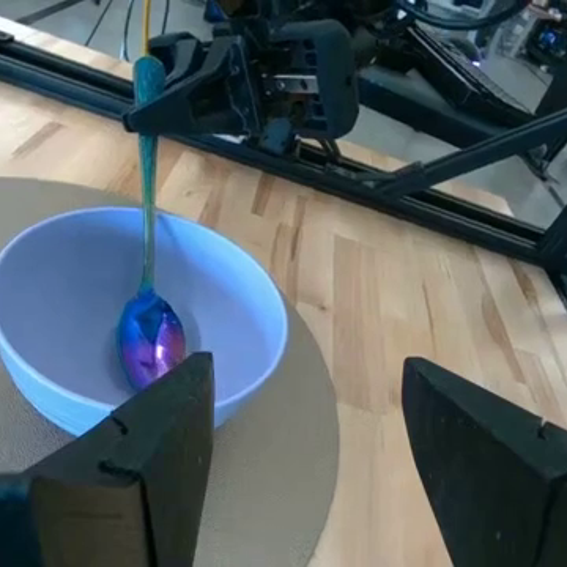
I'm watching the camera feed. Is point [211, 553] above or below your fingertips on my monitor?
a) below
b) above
a
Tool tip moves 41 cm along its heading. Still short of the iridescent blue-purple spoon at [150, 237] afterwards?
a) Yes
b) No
b
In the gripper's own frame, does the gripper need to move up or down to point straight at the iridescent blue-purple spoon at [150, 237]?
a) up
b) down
b
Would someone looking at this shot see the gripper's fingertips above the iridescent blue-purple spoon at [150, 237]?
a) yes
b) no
b
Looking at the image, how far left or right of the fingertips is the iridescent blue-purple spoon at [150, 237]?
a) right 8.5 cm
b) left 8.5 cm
b
